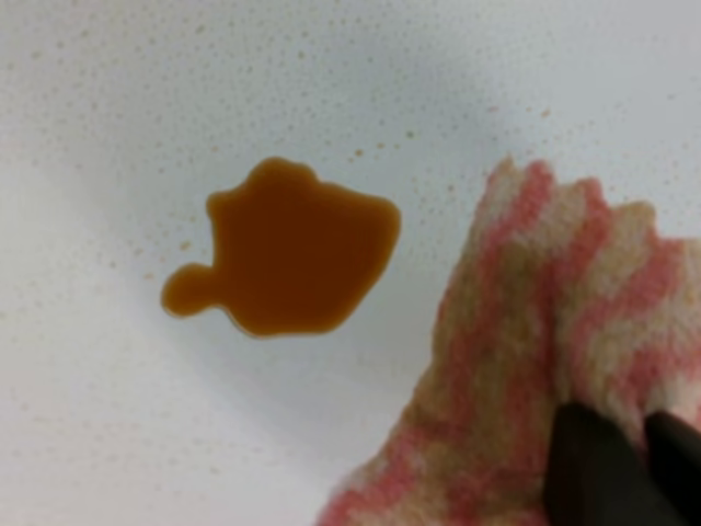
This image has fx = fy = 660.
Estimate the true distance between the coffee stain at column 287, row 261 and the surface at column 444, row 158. 5.6 cm
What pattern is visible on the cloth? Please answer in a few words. Red and whitish stripes
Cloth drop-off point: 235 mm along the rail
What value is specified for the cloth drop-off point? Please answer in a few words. 235 mm
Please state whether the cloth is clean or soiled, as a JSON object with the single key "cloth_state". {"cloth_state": "soiled"}
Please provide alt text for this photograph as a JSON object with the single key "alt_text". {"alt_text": "A puddle of brown liquid on a speckled white surface, beside a striped cloth with brown staining and dark gripper fingers at the lower right."}
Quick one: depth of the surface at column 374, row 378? I'd estimate 20.0 cm.
